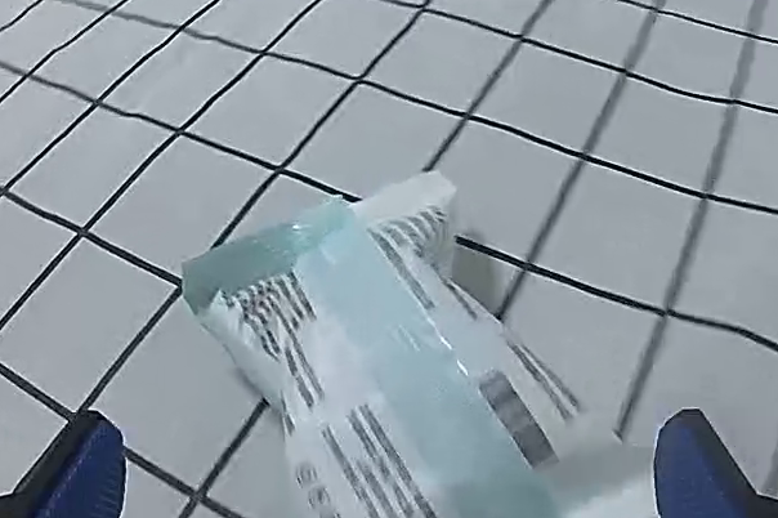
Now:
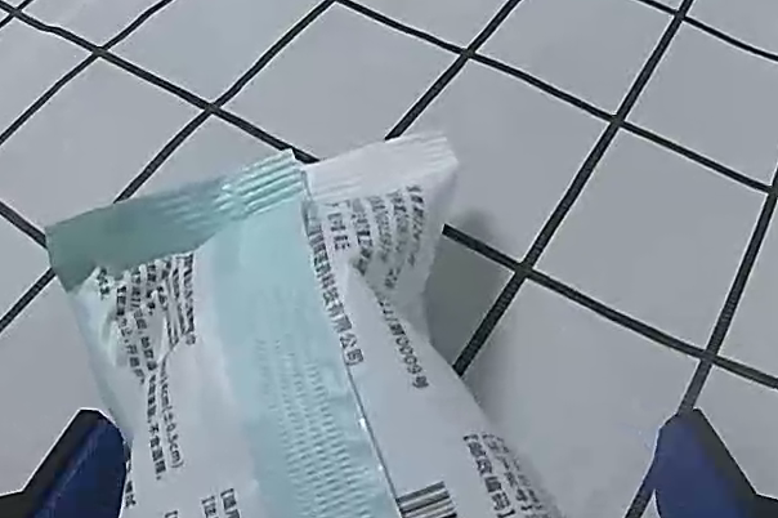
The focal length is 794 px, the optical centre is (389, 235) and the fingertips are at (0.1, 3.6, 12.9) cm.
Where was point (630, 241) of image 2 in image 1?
[600, 239]
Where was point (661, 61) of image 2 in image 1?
[613, 108]
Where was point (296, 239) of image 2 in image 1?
[374, 244]
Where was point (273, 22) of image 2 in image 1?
[315, 102]
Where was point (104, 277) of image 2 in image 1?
[227, 295]
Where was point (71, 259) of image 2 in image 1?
[200, 284]
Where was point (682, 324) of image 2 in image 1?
[643, 292]
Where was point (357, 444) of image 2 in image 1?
[444, 355]
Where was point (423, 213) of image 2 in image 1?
[453, 224]
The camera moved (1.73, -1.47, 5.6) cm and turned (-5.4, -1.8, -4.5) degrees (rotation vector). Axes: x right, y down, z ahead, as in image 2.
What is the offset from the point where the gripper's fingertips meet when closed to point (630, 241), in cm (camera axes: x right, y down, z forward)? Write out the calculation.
Match in image 1: (600, 239)
Lens distortion: small
Corrected for the turn = (600, 239) rotated by (5.4, 1.8, 4.5) degrees = (630, 182)
Shift in y = 182 - 241 = -59 px
Pixels from centre = 182 - 235 = -53 px
Depth = (focal length × move down - pixels from centre × move ahead) / shift = (794 × (-1.47) - (-53) × 5.6) / (-59) = (-1167.18 - (-296.8)) / (-59) = -870.38 / (-59) = 14.8 cm
Right of the camera = (x - centre x) × depth / focal length = (630 - 389) × 14.8 / 794 = 4.5 cm
Down from the camera = (y - centre y) × depth / focal length = (241 - 235) × 14.8 / 794 = 0.1 cm
From the fingertips = (right, down, depth) - fingertips = (4.5, 0.1, 14.8) - (0.1, 3.6, 12.9) = (4.4, -3.5, 1.9) cm
Would the fingertips close on that exact spot? no
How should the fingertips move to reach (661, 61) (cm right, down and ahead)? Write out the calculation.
Match in image 1: (613, 108)
Lens distortion: too large to triangulate
Depth by eye ≈ 18.1 cm
Right of the camera ≈ 6.6 cm
Down from the camera ≈ -4.2 cm
From the fingertips = (right, down, depth) - fingertips = (6.6, -4.2, 18.1) - (0.1, 3.6, 12.9) = (6.5, -7.8, 5.2) cm
Would the fingertips close on that exact spot? no
